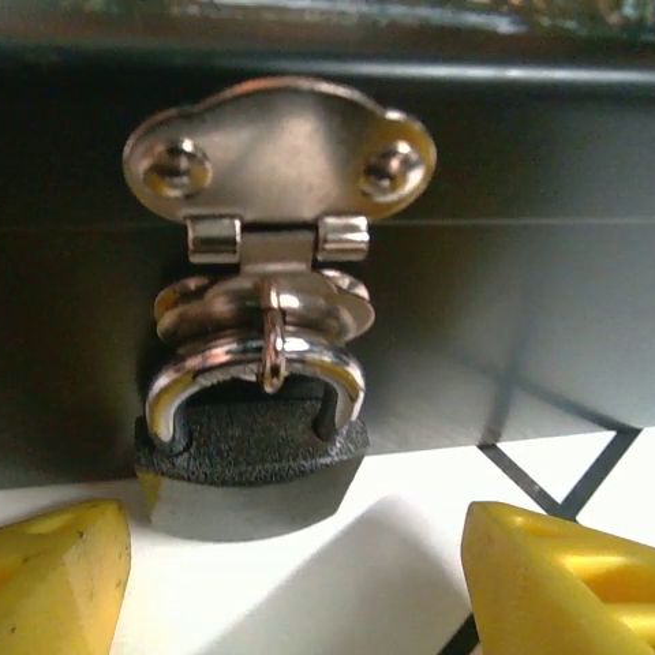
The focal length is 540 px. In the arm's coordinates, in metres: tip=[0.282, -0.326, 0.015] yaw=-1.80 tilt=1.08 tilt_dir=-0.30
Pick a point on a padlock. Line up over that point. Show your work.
Padlock: at (249, 457)
Where the gripper would land: (294, 527)
Offset right in the image ≈ -0.009 m
Offset up in the image ≈ 0.004 m
Image right, in the arm's axes = (cos(yaw), sin(yaw)) = (cos(-1.80), sin(-1.80)) = (-0.227, -0.974)
Image up, in the arm's axes = (-sin(yaw), cos(yaw)) = (0.974, -0.227)
Move = offset right × image right + offset up × image up = -0.009 × (-0.227, -0.974) + 0.004 × (0.974, -0.227) = (0.006, 0.008) m
Target = tip + move = (0.282, -0.326) + (0.006, 0.008) = (0.288, -0.318) m
Distance to move = √(0.006² + 0.008²) = 0.010 m
Lined up already (within 0.02 m)? 0.010 < 0.02, so yes
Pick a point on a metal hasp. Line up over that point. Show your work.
Metal hasp: at (279, 171)
Where the gripper would land: (294, 527)
Offset right in the image ≈ -0.010 m
Offset up in the image ≈ 0.015 m
Image right, in the arm's axes = (cos(yaw), sin(yaw)) = (cos(-1.80), sin(-1.80)) = (-0.227, -0.974)
Image up, in the arm's axes = (-sin(yaw), cos(yaw)) = (0.974, -0.227)
Move = offset right × image right + offset up × image up = -0.010 × (-0.227, -0.974) + 0.015 × (0.974, -0.227) = (0.017, 0.006) m
Target = tip + move = (0.282, -0.326) + (0.017, 0.006) = (0.299, -0.320) m
Distance to move = √(0.017² + 0.006²) = 0.018 m
Lined up already (within 0.02 m)? 0.018 < 0.02, so yes
